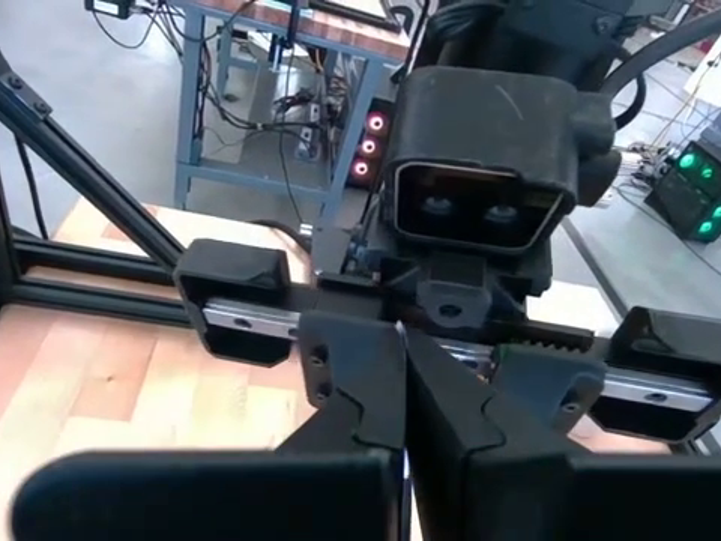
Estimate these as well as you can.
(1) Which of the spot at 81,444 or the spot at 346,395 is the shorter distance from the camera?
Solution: spot at 346,395
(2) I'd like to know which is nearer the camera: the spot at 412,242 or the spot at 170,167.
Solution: spot at 412,242
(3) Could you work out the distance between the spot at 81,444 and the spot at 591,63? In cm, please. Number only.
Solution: 42
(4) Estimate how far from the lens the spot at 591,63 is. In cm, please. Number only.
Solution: 17
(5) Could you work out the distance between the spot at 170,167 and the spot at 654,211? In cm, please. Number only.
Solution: 307
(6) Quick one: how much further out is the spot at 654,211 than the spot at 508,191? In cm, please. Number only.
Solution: 318
